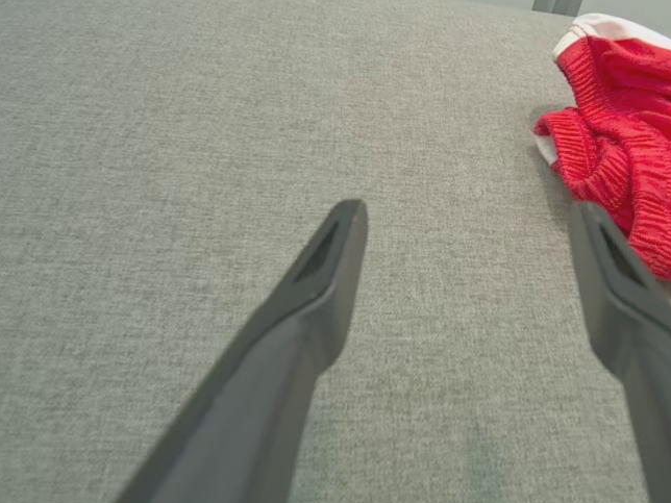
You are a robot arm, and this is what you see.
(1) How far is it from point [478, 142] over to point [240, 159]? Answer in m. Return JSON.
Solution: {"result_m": 0.108}
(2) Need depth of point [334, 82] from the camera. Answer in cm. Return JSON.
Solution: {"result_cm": 26.0}
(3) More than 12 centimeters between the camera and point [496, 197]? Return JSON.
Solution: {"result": true}
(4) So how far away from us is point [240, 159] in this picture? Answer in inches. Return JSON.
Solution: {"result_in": 8.6}
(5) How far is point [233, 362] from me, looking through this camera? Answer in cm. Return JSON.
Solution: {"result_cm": 7.7}
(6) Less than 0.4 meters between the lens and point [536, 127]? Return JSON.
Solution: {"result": true}
